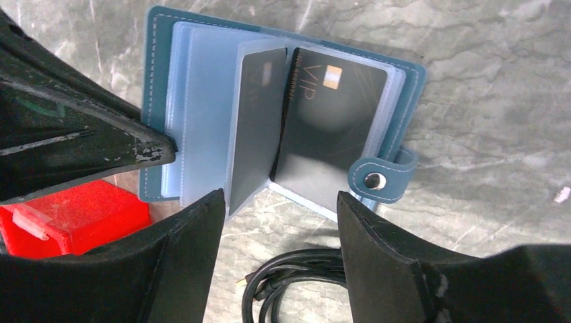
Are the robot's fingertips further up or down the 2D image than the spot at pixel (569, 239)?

Up

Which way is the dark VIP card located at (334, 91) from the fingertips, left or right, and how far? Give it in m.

0.029 meters right

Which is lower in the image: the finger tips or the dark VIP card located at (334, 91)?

The finger tips

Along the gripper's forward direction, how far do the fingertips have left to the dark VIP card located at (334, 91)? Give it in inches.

About 1.8 inches

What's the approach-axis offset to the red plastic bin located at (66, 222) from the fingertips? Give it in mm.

About 28 millimeters

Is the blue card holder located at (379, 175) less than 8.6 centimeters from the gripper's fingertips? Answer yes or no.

Yes

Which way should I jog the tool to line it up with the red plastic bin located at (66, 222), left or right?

Left

